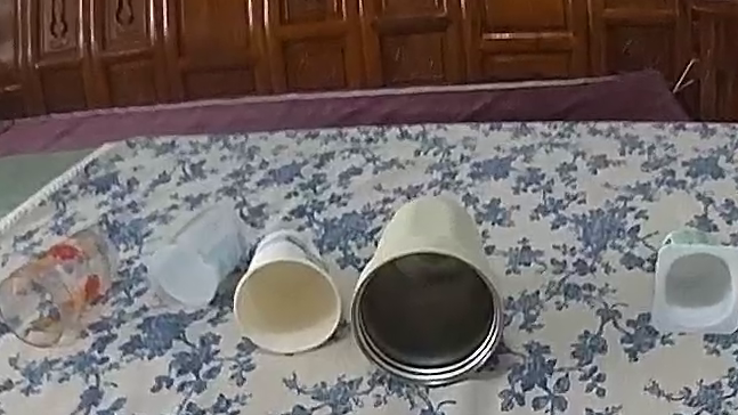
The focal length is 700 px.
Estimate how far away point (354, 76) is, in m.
1.513
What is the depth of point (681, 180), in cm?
64.4
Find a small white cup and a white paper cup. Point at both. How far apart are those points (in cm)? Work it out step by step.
Small white cup: pixel (697, 271), depth ≈ 42.3 cm
White paper cup: pixel (285, 302), depth ≈ 47.8 cm
Difference in the image plane ≈ 27.5 cm
Depth difference = 47.8 - 42.3 = 5.5 cm
Straight-line distance = √(difference in the image plane² + depth difference²) = √(27.5² + 5.5²) = 28.0 cm
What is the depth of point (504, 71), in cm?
141.9
